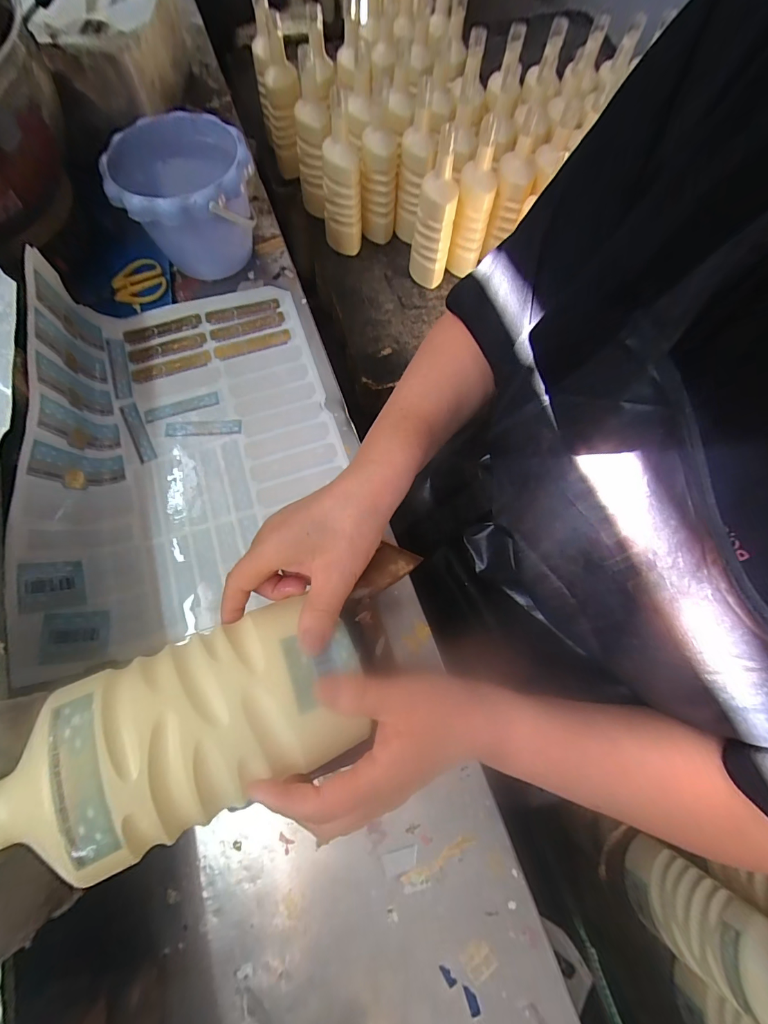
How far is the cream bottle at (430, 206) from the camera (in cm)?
72.1
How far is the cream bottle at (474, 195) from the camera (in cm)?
73.3
